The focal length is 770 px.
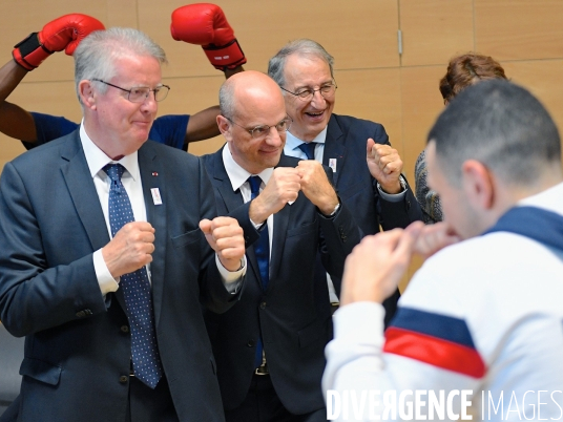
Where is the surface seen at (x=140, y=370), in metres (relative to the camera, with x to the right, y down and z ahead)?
(-0.38, 0.43, 2.07)

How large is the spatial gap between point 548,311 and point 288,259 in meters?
1.43

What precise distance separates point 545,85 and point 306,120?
198 cm

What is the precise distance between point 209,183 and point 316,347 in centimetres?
65

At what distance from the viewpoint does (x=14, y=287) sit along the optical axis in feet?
6.65

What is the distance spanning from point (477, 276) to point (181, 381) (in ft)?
3.99

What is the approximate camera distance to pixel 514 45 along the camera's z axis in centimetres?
433

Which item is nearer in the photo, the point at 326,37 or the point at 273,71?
the point at 273,71

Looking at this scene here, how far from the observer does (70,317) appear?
199 centimetres

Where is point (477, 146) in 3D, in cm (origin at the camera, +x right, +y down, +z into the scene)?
(30, -10, 120)

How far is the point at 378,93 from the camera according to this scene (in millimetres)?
4424

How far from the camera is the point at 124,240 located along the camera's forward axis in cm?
195

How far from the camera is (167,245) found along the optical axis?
218cm

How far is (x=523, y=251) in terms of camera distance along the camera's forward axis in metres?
1.11

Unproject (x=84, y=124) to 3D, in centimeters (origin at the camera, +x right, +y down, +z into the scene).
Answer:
(-57, -25, 222)

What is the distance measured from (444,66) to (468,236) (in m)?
3.26

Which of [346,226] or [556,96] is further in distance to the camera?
[556,96]

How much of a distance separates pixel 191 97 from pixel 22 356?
1.74m

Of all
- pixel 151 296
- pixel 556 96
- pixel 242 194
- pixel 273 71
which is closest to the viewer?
pixel 151 296

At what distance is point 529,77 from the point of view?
4.34 meters

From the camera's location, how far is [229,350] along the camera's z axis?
2.41 metres

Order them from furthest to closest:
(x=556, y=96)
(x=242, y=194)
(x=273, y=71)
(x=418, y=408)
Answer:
(x=556, y=96) > (x=273, y=71) > (x=242, y=194) > (x=418, y=408)

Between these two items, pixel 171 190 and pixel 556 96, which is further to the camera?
pixel 556 96
